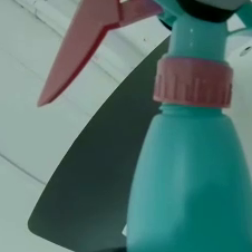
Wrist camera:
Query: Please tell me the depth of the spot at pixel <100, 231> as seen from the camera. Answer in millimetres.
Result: Roughly 336 millimetres.
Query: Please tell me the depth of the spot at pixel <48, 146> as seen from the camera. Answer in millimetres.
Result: Roughly 605 millimetres.
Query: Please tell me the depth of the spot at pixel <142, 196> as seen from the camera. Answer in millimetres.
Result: Roughly 61 millimetres.
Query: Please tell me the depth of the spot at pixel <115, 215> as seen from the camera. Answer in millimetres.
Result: Roughly 356 millimetres.
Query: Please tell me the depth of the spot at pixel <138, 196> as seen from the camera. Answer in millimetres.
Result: Roughly 63 millimetres.
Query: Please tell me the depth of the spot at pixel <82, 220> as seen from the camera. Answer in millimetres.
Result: Roughly 333 millimetres.
